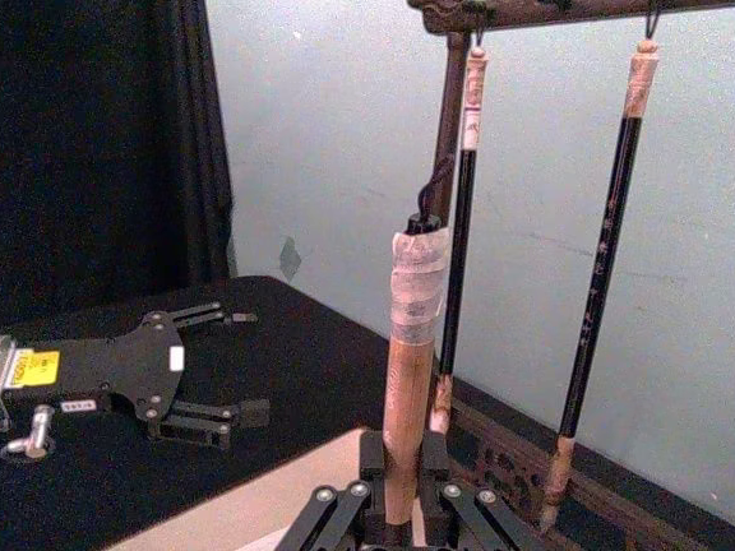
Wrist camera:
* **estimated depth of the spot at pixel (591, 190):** 40.8 cm.
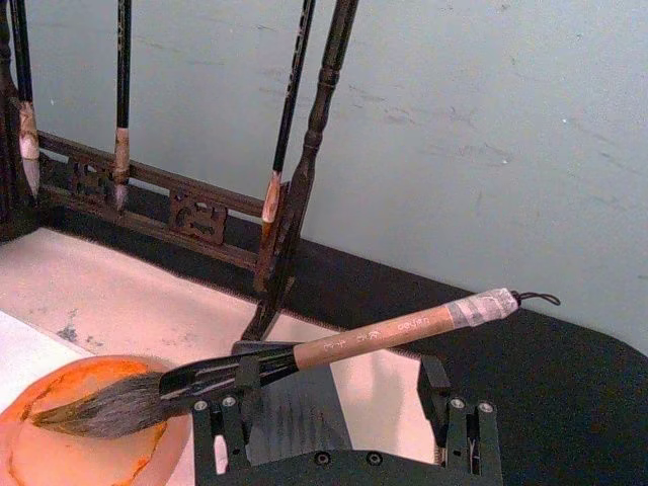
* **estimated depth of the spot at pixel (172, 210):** 31.6 cm.
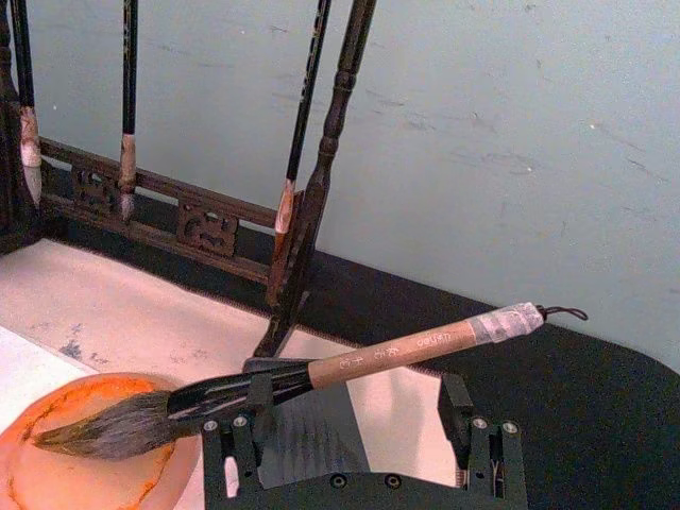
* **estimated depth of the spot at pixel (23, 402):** 24.3 cm.
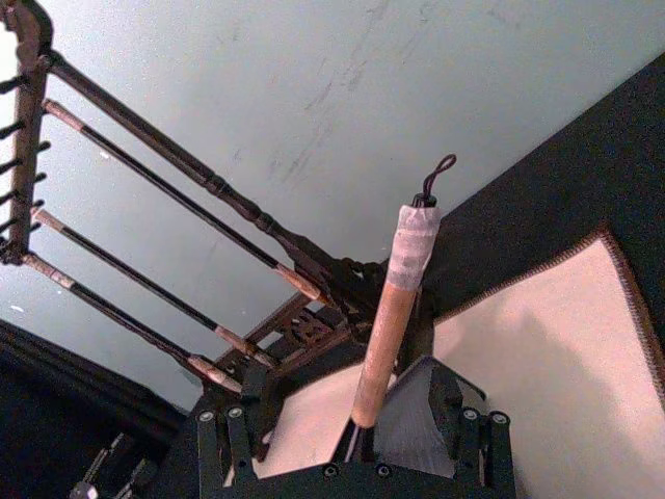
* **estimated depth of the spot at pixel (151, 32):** 39.7 cm.
